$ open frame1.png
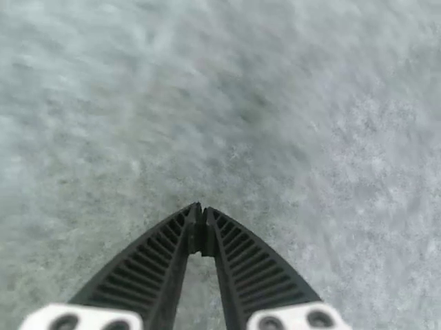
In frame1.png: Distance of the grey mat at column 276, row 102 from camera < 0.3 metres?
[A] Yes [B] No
[A] Yes
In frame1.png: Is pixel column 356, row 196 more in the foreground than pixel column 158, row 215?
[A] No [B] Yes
[A] No
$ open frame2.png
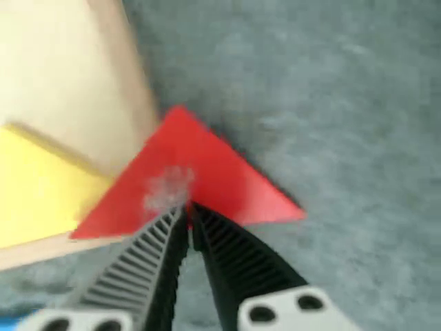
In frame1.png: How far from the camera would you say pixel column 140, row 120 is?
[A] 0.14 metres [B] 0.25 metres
[A] 0.14 metres
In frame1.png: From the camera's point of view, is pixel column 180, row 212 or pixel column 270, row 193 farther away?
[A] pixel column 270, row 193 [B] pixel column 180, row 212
[A] pixel column 270, row 193
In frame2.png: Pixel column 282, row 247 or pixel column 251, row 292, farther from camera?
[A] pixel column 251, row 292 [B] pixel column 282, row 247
[B] pixel column 282, row 247
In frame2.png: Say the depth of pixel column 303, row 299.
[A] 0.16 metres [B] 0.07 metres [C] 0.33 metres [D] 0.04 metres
[B] 0.07 metres
